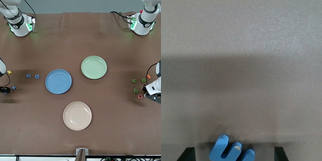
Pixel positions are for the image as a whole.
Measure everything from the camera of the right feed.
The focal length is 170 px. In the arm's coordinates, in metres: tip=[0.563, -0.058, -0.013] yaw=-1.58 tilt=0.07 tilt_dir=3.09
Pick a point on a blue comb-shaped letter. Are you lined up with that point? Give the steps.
Blue comb-shaped letter: pixel (232, 154)
Spot straight below the gripper: (234, 153)
Offset right in the image ≈ -0.001 m
Offset up in the image ≈ 0.008 m
Image right, in the arm's axes = (cos(yaw), sin(yaw)) = (cos(-1.58), sin(-1.58)) = (-0.009, -1.000)
Image up, in the arm's axes = (-sin(yaw), cos(yaw)) = (1.000, -0.009)
Move = offset right × image right + offset up × image up = -0.001 × (-0.009, -1.000) + 0.008 × (1.000, -0.009) = (0.008, 0.001) m
Goal = tip + move = (0.563, -0.058) + (0.008, 0.001) = (0.571, -0.057) m
Length of the move = √(0.008² + 0.001²) = 0.008 m
Lined up (within 0.02 m)? 0.008 < 0.02, so yes
